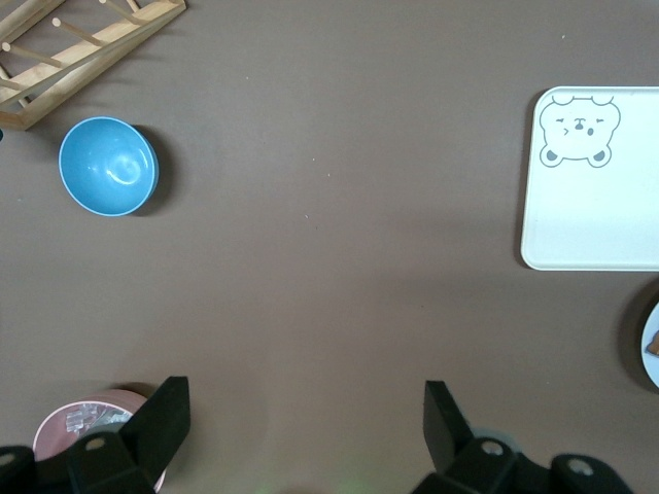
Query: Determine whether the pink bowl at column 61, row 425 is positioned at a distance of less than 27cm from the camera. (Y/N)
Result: N
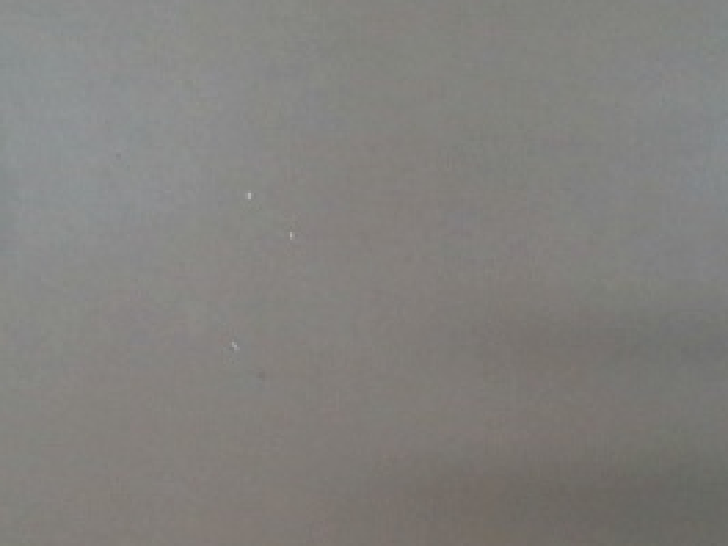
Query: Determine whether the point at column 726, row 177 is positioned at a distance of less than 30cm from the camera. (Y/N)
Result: N
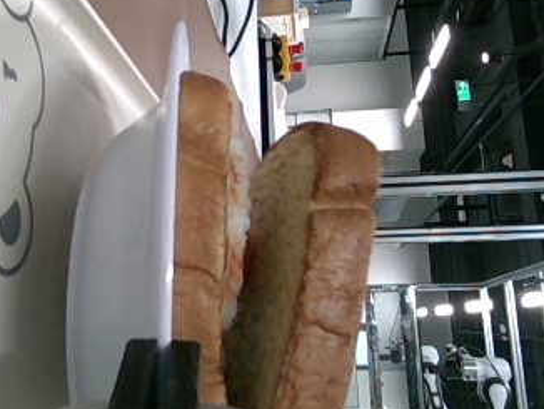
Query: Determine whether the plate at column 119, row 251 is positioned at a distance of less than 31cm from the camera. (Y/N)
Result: Y
